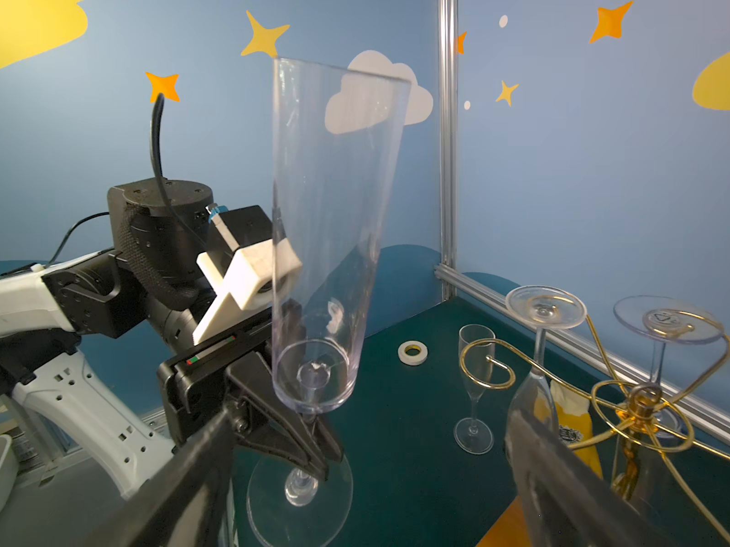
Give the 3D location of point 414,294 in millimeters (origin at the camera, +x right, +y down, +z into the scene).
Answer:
(157, 57, 986)

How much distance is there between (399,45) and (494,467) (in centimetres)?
84.7

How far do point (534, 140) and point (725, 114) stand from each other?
0.913ft

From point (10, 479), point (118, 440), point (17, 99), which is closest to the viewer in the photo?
point (118, 440)

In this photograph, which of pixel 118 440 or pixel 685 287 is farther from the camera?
pixel 685 287

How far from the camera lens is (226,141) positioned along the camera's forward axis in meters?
0.610

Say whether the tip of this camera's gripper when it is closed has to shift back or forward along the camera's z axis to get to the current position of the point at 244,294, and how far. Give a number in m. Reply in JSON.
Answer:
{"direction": "forward", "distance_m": 0.067}

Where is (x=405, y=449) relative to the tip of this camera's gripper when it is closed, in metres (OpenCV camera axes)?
(0.076, 0.253, 0.483)

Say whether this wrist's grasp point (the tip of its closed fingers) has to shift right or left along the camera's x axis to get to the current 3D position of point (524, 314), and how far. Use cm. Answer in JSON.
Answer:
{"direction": "right", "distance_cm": 15.9}

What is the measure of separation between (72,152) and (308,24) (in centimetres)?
49.2

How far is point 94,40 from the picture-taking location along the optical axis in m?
0.475

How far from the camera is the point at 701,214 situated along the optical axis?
452 mm

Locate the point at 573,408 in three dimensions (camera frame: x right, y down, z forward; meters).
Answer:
(0.384, 0.230, 0.585)

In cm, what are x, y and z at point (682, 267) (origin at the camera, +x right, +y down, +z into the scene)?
(50.9, -1.0, 49.1)

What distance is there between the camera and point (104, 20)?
1.547 ft

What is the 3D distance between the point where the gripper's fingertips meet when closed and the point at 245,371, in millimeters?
119

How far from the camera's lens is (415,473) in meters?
0.544

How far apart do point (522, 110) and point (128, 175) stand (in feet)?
2.630

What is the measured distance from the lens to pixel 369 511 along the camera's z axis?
1.657 feet

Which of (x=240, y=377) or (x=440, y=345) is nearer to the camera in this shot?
(x=240, y=377)

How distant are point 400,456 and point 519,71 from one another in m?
0.753

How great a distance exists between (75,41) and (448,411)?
2.943 ft

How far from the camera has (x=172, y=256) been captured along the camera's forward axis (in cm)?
22.2

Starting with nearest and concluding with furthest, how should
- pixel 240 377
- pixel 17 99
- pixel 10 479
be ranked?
pixel 240 377, pixel 17 99, pixel 10 479

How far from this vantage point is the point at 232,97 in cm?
58.8

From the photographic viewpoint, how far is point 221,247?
0.173m

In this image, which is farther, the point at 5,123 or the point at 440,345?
the point at 440,345
